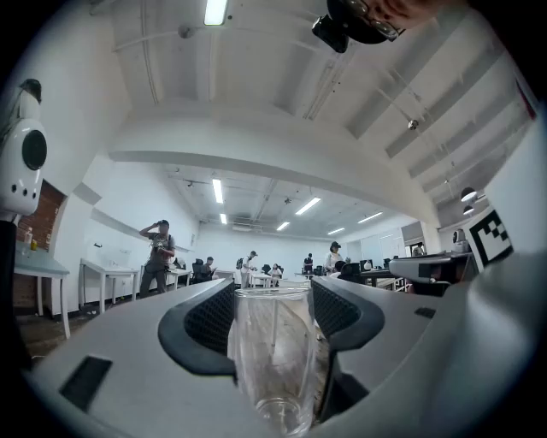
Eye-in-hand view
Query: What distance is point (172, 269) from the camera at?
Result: Point (172, 269) sits about 8.9 ft away.
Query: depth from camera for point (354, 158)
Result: It's about 6.3 ft away.
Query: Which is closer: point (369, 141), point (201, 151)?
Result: Closer: point (201, 151)
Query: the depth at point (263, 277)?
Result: 12.5 ft from the camera.
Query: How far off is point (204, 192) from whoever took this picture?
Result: Estimated at 14.0 ft.
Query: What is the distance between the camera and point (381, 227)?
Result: I'd estimate 15.9 ft.
